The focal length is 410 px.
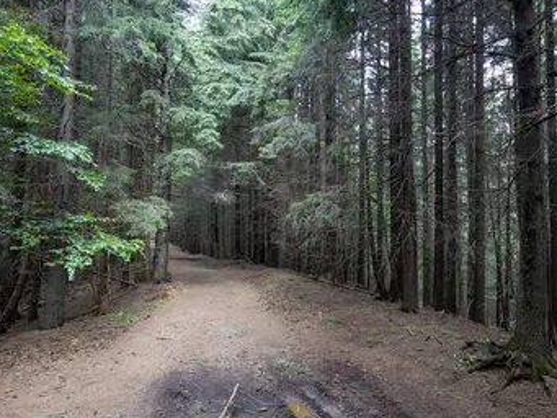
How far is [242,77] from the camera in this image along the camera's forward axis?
16944 millimetres

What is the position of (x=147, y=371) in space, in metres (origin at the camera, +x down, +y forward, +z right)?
(2.63, 6.80, -2.05)

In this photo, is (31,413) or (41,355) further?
(41,355)

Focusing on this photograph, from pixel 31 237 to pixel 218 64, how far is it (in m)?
10.2

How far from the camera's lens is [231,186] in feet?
70.4

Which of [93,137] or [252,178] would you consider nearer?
[93,137]

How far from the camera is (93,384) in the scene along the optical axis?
6363 millimetres

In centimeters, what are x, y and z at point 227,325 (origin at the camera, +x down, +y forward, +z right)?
(264, 927, -107)

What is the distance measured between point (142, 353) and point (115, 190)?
576cm

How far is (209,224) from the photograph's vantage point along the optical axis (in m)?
33.2

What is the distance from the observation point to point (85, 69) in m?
12.3

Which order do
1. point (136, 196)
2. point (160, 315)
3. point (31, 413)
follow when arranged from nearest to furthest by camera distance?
1. point (31, 413)
2. point (160, 315)
3. point (136, 196)

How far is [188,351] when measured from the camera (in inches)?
301

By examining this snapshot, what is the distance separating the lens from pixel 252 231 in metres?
25.0

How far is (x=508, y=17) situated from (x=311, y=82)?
21.5 ft

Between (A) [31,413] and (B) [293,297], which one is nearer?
(A) [31,413]

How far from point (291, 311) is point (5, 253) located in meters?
8.16

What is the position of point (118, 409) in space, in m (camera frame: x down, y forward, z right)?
(2.65, 5.58, -2.06)

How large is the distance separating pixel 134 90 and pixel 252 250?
12685mm

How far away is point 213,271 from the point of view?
19834 millimetres

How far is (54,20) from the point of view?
1121cm

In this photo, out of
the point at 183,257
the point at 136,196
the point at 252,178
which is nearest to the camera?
the point at 136,196

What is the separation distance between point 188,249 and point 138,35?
113ft
